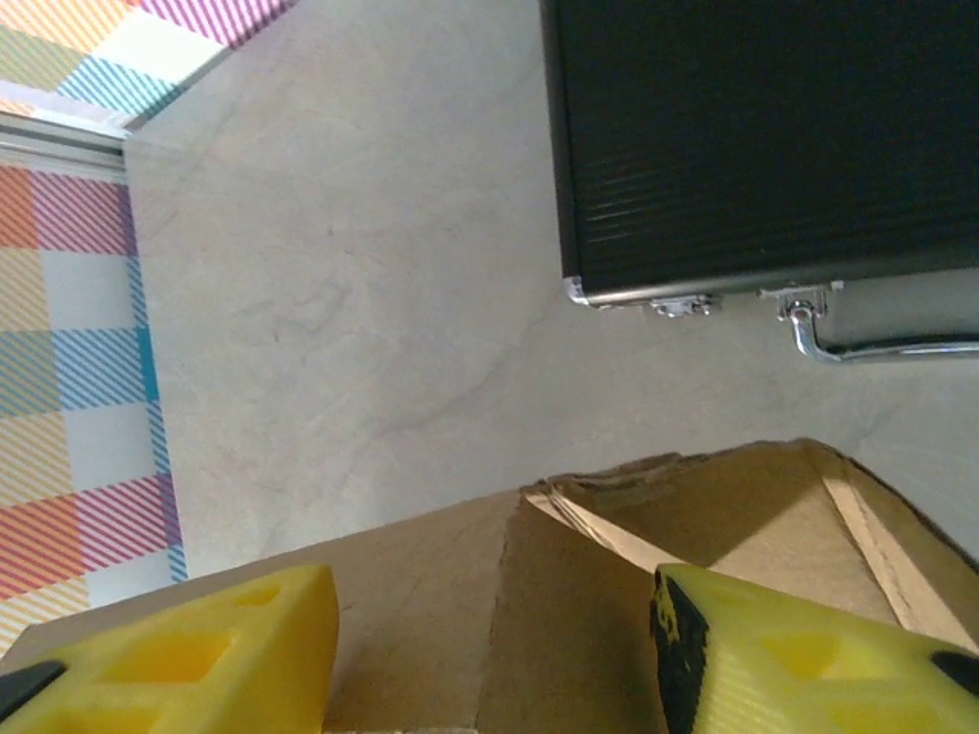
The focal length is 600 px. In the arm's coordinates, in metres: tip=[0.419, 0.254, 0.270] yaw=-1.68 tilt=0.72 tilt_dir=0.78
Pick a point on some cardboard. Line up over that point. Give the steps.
Cardboard: at (494, 615)
Going straight down, the gripper lands at: (491, 595)
Error right in the picture ≈ 0.004 m
Error up in the picture ≈ -0.001 m
Picture right, in the arm's axes = (cos(yaw), sin(yaw)) = (cos(-1.68), sin(-1.68)) = (-0.109, -0.994)
Picture up, in the arm's axes = (-sin(yaw), cos(yaw)) = (0.994, -0.109)
Move = error right × picture right + error up × picture up = 0.004 × (-0.109, -0.994) + (-0.001) × (0.994, -0.109) = (-0.001, -0.004) m
Goal = tip + move = (0.419, 0.254) + (-0.001, -0.004) = (0.418, 0.250) m
Distance to move = √((-0.001)² + (-0.004)²) = 0.004 m
Lined up already (within 0.02 m)? 0.004 < 0.02, so yes
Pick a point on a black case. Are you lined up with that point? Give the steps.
Black case: at (780, 144)
Going straight down, the gripper lands at: (491, 595)
Error right in the picture ≈ 0.014 m
Error up in the picture ≈ 0.116 m
Picture right, in the arm's axes = (cos(yaw), sin(yaw)) = (cos(-1.68), sin(-1.68)) = (-0.109, -0.994)
Picture up, in the arm's axes = (-sin(yaw), cos(yaw)) = (0.994, -0.109)
Move = error right × picture right + error up × picture up = 0.014 × (-0.109, -0.994) + 0.116 × (0.994, -0.109) = (0.114, -0.027) m
Goal = tip + move = (0.419, 0.254) + (0.114, -0.027) = (0.533, 0.227) m
Distance to move = √(0.114² + (-0.027)²) = 0.117 m
Lined up (within 0.02 m)? 0.117 ≥ 0.02, so no
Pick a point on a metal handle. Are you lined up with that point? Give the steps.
Metal handle: at (800, 312)
Going straight down, the gripper lands at: (491, 595)
Error right in the picture ≈ 0.015 m
Error up in the picture ≈ 0.053 m
Picture right, in the arm's axes = (cos(yaw), sin(yaw)) = (cos(-1.68), sin(-1.68)) = (-0.109, -0.994)
Picture up, in the arm's axes = (-sin(yaw), cos(yaw)) = (0.994, -0.109)
Move = error right × picture right + error up × picture up = 0.015 × (-0.109, -0.994) + 0.053 × (0.994, -0.109) = (0.051, -0.021) m
Goal = tip + move = (0.419, 0.254) + (0.051, -0.021) = (0.470, 0.233) m
Distance to move = √(0.051² + (-0.021)²) = 0.055 m
Lined up (within 0.02 m)? 0.055 ≥ 0.02, so no
